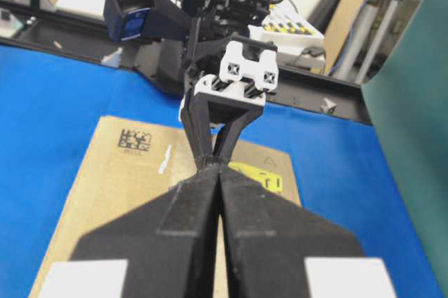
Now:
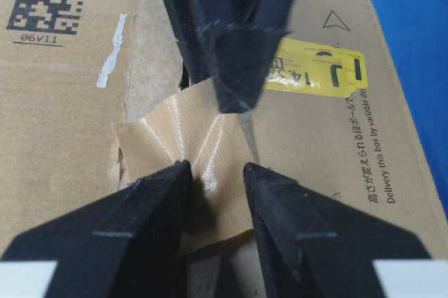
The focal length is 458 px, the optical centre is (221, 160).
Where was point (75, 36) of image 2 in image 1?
[148, 152]
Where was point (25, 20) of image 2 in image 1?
[125, 143]
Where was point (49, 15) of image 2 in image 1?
[136, 142]
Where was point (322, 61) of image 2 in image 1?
[261, 176]
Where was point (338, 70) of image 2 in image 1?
[268, 181]
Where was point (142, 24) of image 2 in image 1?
[179, 151]
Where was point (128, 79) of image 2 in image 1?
[172, 172]
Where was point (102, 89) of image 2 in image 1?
[161, 174]
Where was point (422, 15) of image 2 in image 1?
[332, 175]
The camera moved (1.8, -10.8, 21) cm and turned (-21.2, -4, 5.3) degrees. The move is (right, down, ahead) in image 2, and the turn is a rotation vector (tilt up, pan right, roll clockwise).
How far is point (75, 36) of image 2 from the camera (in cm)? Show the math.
Same point in image 1: (148, 152)
Lens distortion: small
Corrected for the turn = (148, 152) rotated by (21.2, 4, -5.3) degrees = (168, -20)
Disparity in x = 168 - 75 = 93 px
Pixels from centre = 168 - 221 = -53 px
Depth = (focal length * move right - pixels from centre * move ahead) / disparity = (458 * 1.8 - (-53) * 21) / 93 = (824.4 - (-1113)) / 93 = 1937.4 / 93 = 20.8 cm
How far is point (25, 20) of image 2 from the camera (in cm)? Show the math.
Same point in image 1: (125, 143)
Lens distortion: small
Corrected for the turn = (125, 143) rotated by (21.2, 4, -5.3) degrees = (142, -27)
Disparity in x = 142 - 25 = 117 px
Pixels from centre = 142 - 221 = -79 px
Depth = (focal length * move right - pixels from centre * move ahead) / disparity = (458 * 1.8 - (-79) * 21) / 117 = (824.4 - (-1659)) / 117 = 2483.4 / 117 = 21.2 cm
